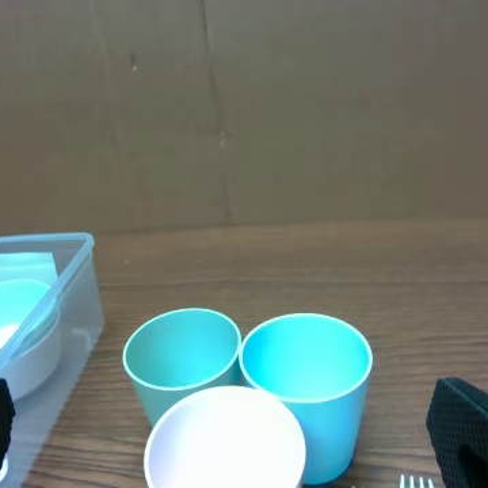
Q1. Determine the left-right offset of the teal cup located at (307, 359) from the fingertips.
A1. right 6.1 cm

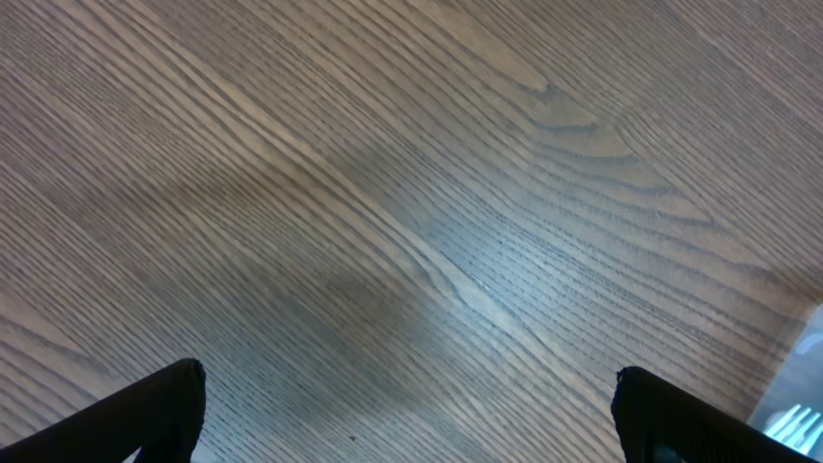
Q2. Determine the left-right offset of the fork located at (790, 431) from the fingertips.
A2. right 22.9 cm

